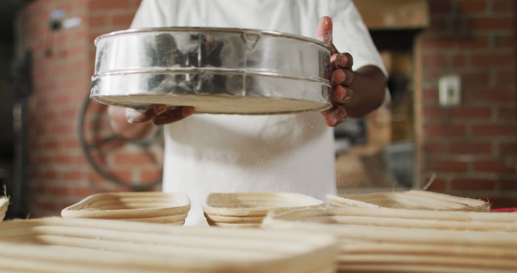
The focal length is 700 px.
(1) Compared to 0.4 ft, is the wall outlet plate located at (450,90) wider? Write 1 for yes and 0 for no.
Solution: 0
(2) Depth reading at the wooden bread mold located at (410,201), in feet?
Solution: 3.9 ft
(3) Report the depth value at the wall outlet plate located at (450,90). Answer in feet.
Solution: 8.4 ft
